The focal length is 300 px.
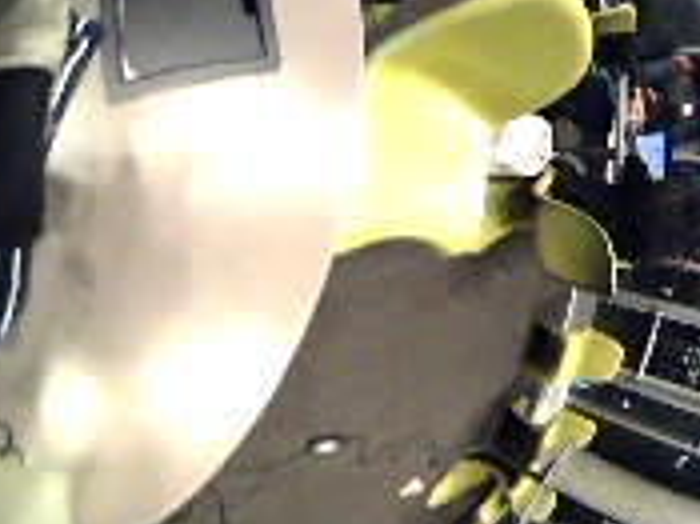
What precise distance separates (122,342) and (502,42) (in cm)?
73.3

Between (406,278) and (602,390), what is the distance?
3.87 meters

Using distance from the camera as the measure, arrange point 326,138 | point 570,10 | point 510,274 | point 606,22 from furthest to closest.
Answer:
point 510,274
point 606,22
point 570,10
point 326,138

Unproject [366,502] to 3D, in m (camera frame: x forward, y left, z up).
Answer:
(1.567, -0.063, -1.496)

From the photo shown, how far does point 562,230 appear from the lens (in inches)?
39.99

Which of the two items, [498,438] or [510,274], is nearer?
[510,274]

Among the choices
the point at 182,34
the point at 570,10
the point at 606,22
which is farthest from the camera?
the point at 606,22

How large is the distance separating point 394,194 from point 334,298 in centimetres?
60.4

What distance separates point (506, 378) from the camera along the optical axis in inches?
87.63

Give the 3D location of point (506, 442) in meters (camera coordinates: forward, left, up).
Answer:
(2.398, -1.463, -1.764)

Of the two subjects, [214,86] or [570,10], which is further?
[570,10]

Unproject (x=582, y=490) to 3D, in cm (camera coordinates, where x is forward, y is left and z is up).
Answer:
(207.3, -234.5, -244.5)

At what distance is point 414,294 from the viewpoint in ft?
4.63

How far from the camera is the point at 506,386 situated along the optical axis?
2253 mm

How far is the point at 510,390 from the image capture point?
2342 mm

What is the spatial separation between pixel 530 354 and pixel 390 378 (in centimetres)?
166.7

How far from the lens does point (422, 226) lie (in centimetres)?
76.2

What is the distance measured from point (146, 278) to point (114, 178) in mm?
73

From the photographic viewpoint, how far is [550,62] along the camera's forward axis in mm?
488

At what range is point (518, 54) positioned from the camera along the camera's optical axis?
0.49m

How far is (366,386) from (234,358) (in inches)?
48.83

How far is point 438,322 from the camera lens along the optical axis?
1.56m

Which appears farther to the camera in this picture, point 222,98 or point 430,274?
point 430,274
